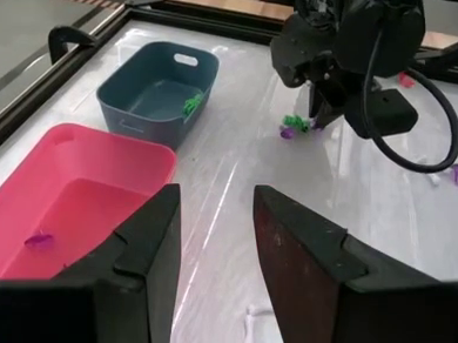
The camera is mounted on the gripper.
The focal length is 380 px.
How far must I push the gripper forward so the fingertips line up with the pink bin at 91,173? Tell me briefly.
Answer: Roughly 25.6 cm.
In this wrist-cam shot, is the pink bin at 91,173 on the left or the right side of the fingers? Tell me briefly.
Answer: Going by the photo, left.
